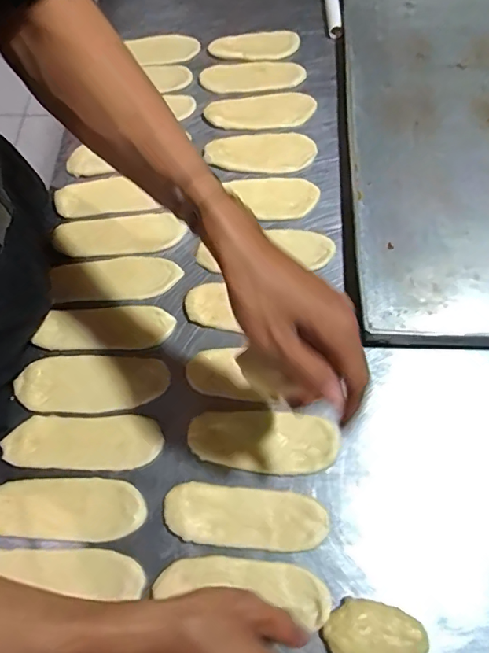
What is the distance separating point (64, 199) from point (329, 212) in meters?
0.353

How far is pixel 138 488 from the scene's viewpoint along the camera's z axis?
48.7 centimetres

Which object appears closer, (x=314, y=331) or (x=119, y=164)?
(x=314, y=331)

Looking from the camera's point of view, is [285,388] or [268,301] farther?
[285,388]

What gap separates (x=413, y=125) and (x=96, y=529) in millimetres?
663

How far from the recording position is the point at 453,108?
68.0 cm

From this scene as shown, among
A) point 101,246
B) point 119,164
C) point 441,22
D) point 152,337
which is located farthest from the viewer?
point 441,22

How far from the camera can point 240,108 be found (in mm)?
687

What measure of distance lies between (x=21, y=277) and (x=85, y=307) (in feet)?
0.389

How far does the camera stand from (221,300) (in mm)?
570

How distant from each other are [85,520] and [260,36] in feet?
2.372

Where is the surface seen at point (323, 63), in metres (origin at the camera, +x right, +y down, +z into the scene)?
(0.121, -0.404, 0.726)

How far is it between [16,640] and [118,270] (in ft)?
1.313

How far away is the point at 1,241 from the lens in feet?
1.354

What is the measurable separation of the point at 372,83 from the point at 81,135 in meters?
0.525

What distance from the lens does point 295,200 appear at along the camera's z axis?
63.4cm

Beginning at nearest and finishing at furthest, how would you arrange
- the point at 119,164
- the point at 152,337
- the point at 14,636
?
the point at 14,636 → the point at 119,164 → the point at 152,337

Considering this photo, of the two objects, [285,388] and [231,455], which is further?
[231,455]

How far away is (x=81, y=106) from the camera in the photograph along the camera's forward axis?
1.095 feet

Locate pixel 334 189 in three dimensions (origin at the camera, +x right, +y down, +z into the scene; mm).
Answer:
(120, -182, 629)

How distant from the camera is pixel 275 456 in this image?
1.607 ft

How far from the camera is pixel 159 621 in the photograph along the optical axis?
313 millimetres

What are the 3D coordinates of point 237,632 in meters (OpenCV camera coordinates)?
(-0.005, 0.207, 0.320)
